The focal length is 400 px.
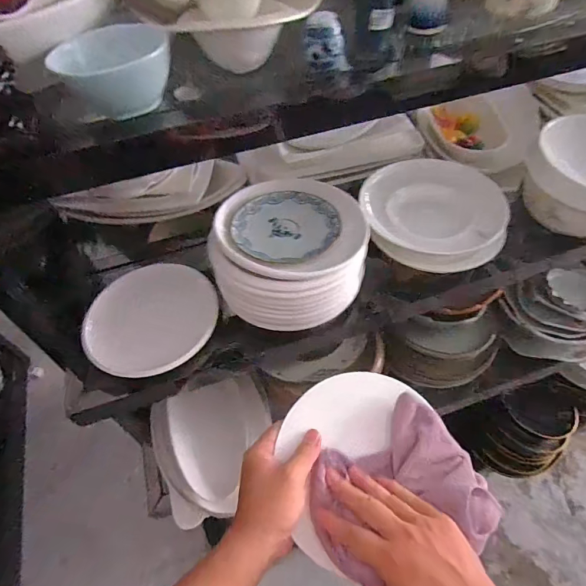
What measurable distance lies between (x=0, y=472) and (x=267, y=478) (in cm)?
150.2

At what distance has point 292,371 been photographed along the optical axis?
814 mm

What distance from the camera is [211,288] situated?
67.0cm

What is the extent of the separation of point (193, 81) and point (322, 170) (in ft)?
1.415

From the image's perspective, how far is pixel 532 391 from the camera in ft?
4.104

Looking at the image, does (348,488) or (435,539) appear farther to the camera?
(348,488)

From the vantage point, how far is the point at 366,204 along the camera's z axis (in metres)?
0.708

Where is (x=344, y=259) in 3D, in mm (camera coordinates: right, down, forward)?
(77, -50, 594)

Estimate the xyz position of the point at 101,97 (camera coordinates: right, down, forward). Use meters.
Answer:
(-0.202, -0.206, 0.421)

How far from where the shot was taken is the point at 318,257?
0.602 metres

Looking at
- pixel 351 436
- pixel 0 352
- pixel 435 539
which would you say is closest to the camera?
pixel 435 539

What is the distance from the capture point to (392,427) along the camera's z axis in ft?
1.409

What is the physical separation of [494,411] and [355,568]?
1113mm

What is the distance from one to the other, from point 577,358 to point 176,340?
0.997 m

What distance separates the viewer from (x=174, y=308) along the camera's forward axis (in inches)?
26.04

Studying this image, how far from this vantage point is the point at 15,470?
1438 mm

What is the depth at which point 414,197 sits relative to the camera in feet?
2.371

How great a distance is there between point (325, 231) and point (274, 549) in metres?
0.432

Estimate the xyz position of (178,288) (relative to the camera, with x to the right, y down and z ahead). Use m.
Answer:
(-0.190, -0.007, 0.666)

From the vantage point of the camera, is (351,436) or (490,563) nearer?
(351,436)

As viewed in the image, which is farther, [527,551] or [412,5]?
[527,551]

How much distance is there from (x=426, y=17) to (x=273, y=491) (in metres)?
0.587

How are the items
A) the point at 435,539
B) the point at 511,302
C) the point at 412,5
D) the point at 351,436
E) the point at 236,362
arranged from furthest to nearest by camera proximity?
the point at 511,302
the point at 236,362
the point at 412,5
the point at 351,436
the point at 435,539
